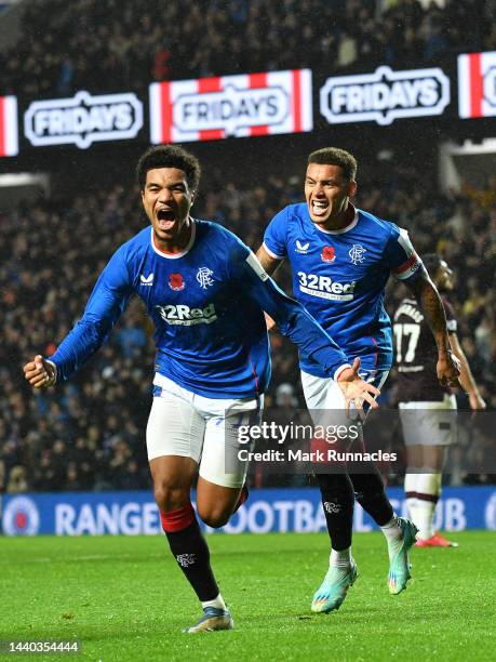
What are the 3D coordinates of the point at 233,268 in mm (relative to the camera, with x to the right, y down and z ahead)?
(-56, -249, 10625)

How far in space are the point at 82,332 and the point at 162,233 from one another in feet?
1.69

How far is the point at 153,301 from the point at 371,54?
2602 cm

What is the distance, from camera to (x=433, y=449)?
2030cm

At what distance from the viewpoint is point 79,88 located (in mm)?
39969

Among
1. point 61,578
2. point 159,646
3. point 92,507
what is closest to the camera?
point 159,646

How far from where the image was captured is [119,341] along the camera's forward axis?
37.7 meters

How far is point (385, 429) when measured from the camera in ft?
94.9

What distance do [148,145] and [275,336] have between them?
4.00 m

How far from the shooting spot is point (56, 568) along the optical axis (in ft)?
63.5

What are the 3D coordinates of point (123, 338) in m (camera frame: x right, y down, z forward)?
(-1.77, 0.10, 37.72)

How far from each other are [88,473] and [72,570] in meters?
14.8

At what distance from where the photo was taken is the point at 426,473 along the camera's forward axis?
1992 centimetres

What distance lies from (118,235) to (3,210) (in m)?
5.12

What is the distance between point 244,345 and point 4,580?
6.70 metres

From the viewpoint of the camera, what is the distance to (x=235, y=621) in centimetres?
1138

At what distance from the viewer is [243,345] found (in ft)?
36.3

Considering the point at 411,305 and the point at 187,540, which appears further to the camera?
the point at 411,305

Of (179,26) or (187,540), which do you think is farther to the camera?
(179,26)

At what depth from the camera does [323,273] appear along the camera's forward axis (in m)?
12.7

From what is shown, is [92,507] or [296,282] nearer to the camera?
[296,282]

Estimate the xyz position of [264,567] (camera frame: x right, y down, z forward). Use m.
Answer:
(0.11, 1.59, 17.87)

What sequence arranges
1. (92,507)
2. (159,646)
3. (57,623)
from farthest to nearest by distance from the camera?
(92,507), (57,623), (159,646)
